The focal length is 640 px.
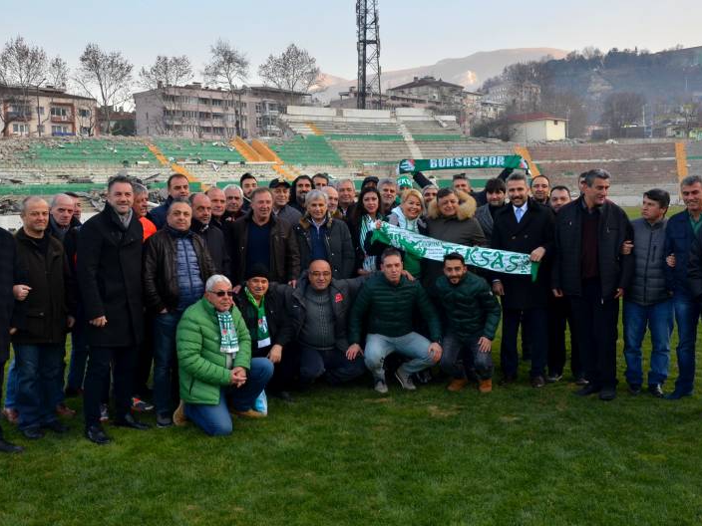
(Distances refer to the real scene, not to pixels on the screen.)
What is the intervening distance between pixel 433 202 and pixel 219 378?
2.84 meters

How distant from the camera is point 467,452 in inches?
184

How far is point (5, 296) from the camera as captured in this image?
4739 millimetres

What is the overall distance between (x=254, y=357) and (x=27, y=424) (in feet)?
6.28

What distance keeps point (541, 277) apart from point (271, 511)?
362 centimetres

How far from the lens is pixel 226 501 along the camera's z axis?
4.05 meters

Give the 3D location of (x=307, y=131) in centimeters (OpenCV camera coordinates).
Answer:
(-332, -1015, 4902)

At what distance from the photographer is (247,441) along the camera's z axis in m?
5.07

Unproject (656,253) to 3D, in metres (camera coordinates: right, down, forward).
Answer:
(2.78, -0.09, 5.69)

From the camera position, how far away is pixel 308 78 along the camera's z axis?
70.5m

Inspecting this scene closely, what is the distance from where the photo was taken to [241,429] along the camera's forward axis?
5375 millimetres

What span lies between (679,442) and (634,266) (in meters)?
1.67

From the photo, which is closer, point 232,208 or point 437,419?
point 437,419

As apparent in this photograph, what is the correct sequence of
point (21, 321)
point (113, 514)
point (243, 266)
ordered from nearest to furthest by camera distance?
point (113, 514), point (21, 321), point (243, 266)

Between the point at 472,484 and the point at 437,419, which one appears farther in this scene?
the point at 437,419

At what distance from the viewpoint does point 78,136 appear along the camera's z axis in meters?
39.5

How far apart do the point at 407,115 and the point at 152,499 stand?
5294 cm

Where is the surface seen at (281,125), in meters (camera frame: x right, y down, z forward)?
(-5.43, -10.86, 50.25)

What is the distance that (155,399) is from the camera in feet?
18.4

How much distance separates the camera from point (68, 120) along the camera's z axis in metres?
68.7

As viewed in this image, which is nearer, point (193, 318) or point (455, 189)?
point (193, 318)

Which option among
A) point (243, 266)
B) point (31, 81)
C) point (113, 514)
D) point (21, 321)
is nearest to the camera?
point (113, 514)

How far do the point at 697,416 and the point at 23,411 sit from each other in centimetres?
557
